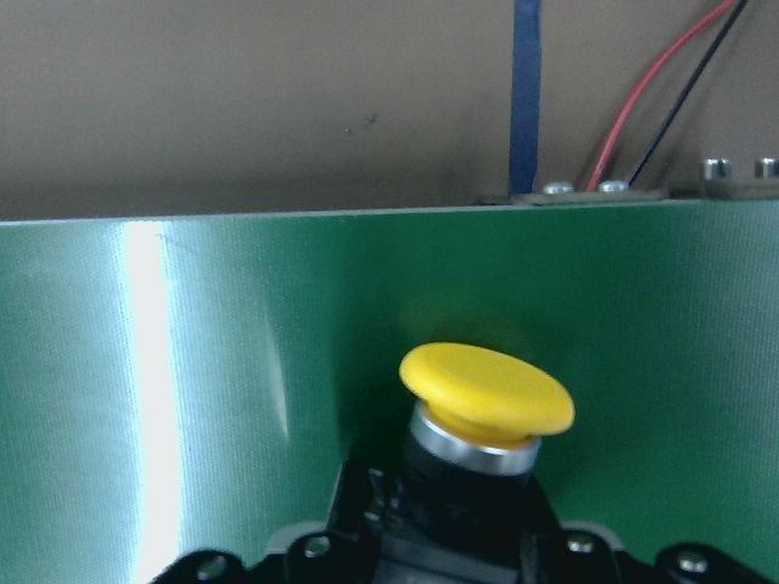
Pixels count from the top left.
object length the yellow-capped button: 4.3 centimeters
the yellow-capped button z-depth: 13.1 centimeters
